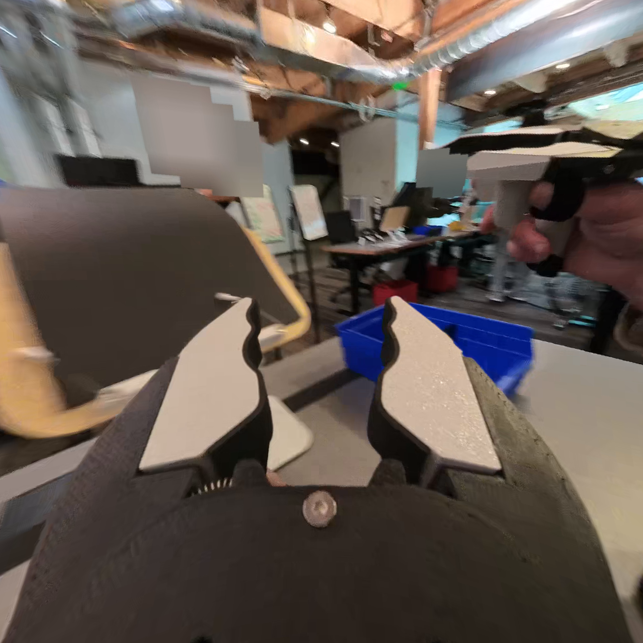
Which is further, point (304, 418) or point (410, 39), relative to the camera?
point (410, 39)

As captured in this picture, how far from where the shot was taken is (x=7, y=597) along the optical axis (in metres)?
0.262

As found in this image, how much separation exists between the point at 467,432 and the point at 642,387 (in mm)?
640

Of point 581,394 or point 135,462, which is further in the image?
point 581,394

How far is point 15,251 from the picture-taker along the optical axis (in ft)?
0.974

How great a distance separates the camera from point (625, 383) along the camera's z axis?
464 millimetres

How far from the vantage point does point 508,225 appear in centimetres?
23.2

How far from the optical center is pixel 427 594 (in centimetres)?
4.0

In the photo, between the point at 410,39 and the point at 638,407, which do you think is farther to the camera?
the point at 410,39

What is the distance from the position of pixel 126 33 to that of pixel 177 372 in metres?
3.834

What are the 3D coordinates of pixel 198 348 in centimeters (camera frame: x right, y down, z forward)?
(-4.2, 0.9, 9.3)

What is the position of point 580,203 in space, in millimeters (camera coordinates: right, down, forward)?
(191, -87, 199)

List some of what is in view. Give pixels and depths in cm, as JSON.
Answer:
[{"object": "blue bin", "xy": [487, 341], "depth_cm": 52.6}, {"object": "grey table", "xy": [574, 418], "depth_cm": 40.4}]

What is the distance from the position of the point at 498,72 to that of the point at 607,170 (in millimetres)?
4823

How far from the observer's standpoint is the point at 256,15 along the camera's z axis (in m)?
2.542

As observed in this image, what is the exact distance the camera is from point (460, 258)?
4.042 m

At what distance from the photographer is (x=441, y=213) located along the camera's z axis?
122.96 inches

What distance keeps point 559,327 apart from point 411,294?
1.258 meters
